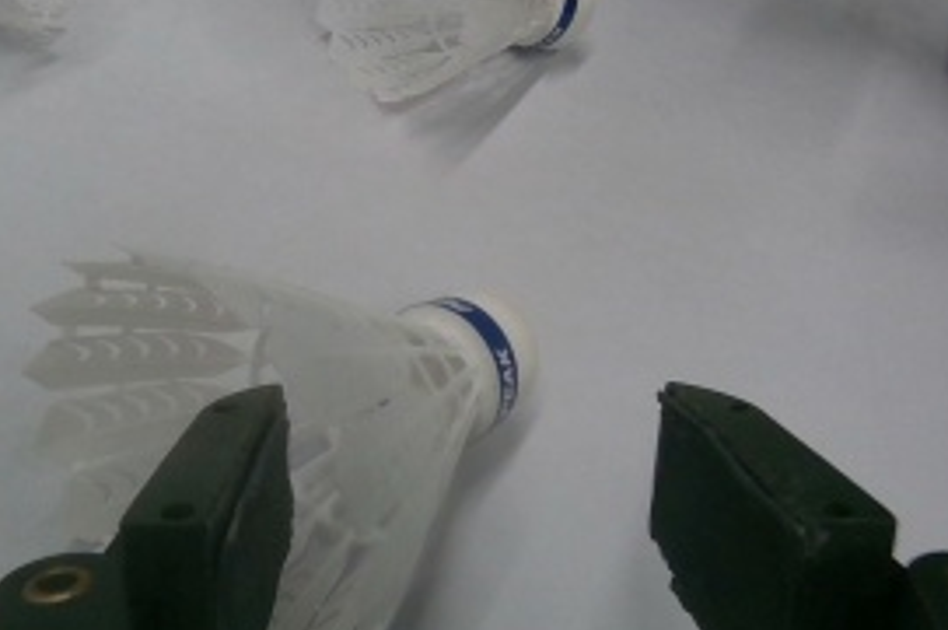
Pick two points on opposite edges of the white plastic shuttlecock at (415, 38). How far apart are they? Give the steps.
Real size ≈ 7.2 cm
Edges: (330, 38), (568, 38)
Apparent size = 568 − 330 = 238 px
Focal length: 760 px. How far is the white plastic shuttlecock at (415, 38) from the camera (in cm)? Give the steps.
Depth = focal length × real size ÷ apparent size = 760 × 7.2 ÷ 238 = 23.0 cm
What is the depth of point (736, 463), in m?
0.08
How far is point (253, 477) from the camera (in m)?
0.08
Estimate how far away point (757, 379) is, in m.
0.18
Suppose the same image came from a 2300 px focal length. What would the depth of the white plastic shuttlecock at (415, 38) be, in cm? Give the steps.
Depth = focal length × real size ÷ apparent size = 2300 × 7.2 ÷ 238 = 69.6 cm
